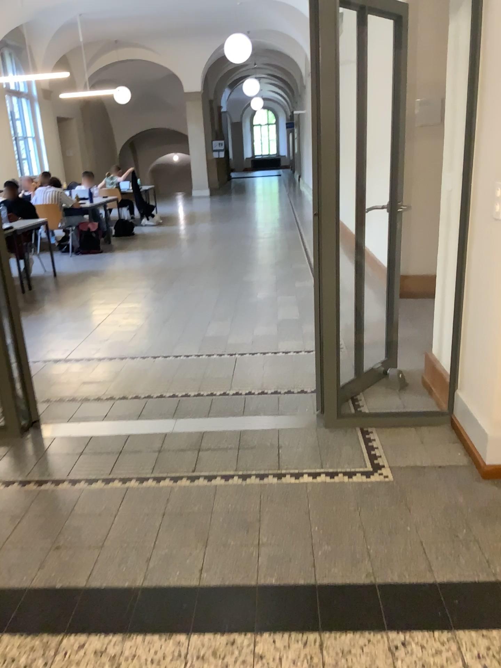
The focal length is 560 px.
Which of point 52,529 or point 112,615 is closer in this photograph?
point 112,615

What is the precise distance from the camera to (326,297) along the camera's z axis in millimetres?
2740

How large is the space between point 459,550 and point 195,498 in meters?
1.06

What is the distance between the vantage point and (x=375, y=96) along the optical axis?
3469 mm

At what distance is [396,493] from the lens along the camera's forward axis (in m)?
2.35

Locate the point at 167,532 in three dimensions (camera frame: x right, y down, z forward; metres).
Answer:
(-0.32, 0.81, 2.19)

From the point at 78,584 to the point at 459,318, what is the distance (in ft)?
6.82

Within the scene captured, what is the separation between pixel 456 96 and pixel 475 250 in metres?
0.68

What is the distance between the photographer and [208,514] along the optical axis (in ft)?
7.52

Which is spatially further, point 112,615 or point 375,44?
point 375,44

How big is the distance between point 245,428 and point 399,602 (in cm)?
133

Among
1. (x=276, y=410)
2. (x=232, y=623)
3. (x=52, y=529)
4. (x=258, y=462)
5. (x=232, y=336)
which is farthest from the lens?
(x=232, y=336)

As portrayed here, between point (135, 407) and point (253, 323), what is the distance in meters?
1.60

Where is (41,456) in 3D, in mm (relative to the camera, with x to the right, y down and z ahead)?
(-1042, 653, 2793)

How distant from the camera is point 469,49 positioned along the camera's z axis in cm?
238

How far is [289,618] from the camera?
5.77ft

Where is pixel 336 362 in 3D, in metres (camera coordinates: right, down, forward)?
(0.45, 0.19, 2.90)

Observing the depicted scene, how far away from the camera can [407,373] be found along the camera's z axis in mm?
3457

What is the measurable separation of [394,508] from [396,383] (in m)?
1.15

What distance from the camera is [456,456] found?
2582mm

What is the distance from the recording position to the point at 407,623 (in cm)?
172

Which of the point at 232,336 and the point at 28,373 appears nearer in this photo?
the point at 28,373

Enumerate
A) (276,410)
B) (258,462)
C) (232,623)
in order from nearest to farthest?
(232,623), (258,462), (276,410)
